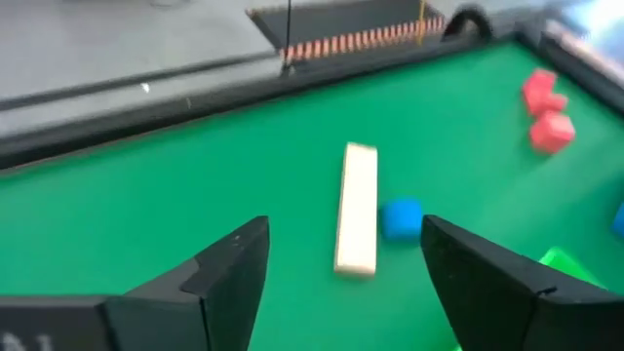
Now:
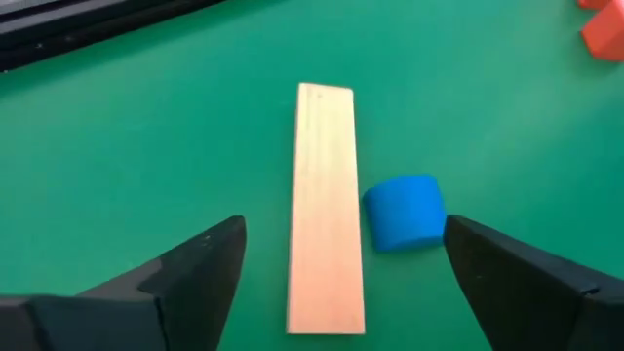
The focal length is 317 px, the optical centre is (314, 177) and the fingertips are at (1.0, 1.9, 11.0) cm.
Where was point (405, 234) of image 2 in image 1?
[402, 231]
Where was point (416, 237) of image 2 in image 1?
[408, 233]
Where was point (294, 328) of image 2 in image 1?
[339, 262]
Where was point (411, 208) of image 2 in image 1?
[407, 216]
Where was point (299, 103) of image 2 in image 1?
[347, 154]
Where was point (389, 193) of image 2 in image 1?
[395, 208]
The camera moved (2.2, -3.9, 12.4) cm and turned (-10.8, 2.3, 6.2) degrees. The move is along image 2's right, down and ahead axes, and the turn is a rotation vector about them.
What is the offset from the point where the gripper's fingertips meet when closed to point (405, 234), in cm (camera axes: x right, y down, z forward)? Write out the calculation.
Match in image 1: (402, 231)
Lens distortion: small
Without the rotation = (402, 231) rotated by (10.8, -2.3, -6.2) degrees = (390, 162)
Disparity in y = 162 − 234 = -72 px
Pixels from centre = 162 − 177 = -15 px
Depth = (focal length × move down − pixels from centre × move ahead) / disparity = (317 × (-3.9) − (-15) × 12.4) / (-72) = (-1236.3 − (-186)) / (-72) = -1050.3 / (-72) = 14.6 cm
Right of the camera = (x − centre x) × depth / focal length = (405 − 314) × 14.6 / 317 = 4.2 cm
Down from the camera = (y − centre y) × depth / focal length = (234 − 177) × 14.6 / 317 = 2.6 cm
From the fingertips = (right, down, depth) − fingertips = (4.2, 2.6, 14.6) − (1.0, 1.9, 11.0) = (3.2, 0.7, 3.6) cm
If I closed now, would that point be between the fingertips? no
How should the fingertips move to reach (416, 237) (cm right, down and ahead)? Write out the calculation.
Match in image 1: (408, 233)
Lens distortion: small
Without the rotation = (408, 233) rotated by (10.8, -2.3, -6.2) degrees = (395, 163)
Disparity in y = 163 − 237 = -74 px
Pixels from centre = 163 − 177 = -14 px
Depth = (focal length × move down − pixels from centre × move ahead) / disparity = (317 × (-3.9) − (-14) × 12.4) / (-74) = (-1236.3 − (-173.6)) / (-74) = -1062.7 / (-74) = 14.4 cm
Right of the camera = (x − centre x) × depth / focal length = (416 − 314) × 14.4 / 317 = 4.6 cm
Down from the camera = (y − centre y) × depth / focal length = (237 − 177) × 14.4 / 317 = 2.7 cm
From the fingertips = (right, down, depth) − fingertips = (4.6, 2.7, 14.4) − (1.0, 1.9, 11.0) = (3.6, 0.8, 3.4) cm
If I closed now, would that point be between the fingertips? no
